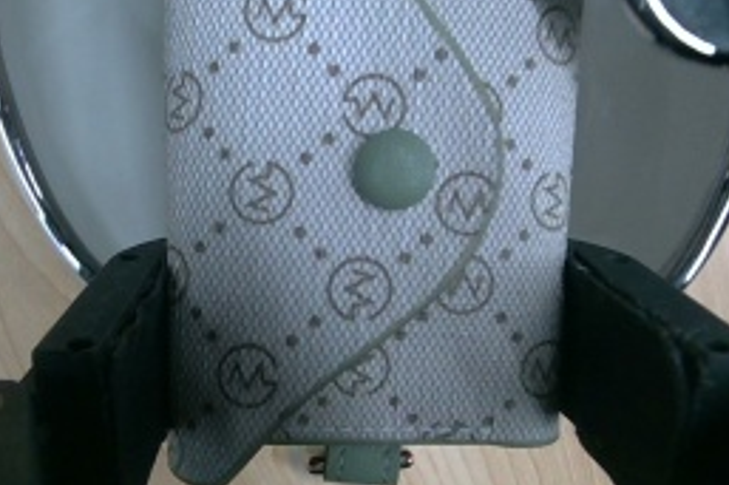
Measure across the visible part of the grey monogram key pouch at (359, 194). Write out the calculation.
Actual size ≈ 5.1 cm
Edge pixels: (171, 194), (565, 194)
Size in the image = 565 - 171 = 394 px
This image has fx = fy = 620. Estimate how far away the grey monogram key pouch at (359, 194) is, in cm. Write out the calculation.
Distance from the camera = focal length · actual size / size in the image = 620 · 5.1 / 394 = 8.0 cm
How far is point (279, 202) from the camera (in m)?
0.079
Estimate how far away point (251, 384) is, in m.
0.083
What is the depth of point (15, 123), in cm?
10.3
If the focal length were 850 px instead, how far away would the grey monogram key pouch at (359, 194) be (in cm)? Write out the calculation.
Distance from the camera = focal length · actual size / size in the image = 850 · 5.1 / 394 = 11.0 cm
